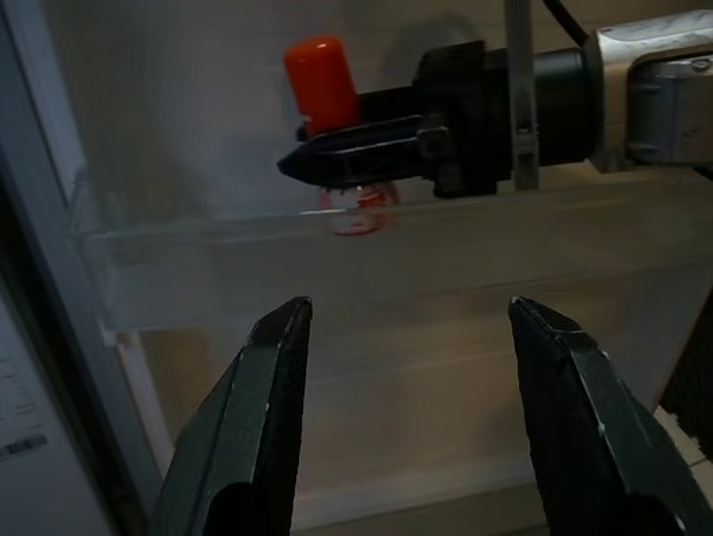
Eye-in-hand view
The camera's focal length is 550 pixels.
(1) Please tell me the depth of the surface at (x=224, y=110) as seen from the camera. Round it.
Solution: The surface at (x=224, y=110) sits about 0.30 meters away.
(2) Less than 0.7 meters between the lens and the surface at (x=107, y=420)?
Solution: yes
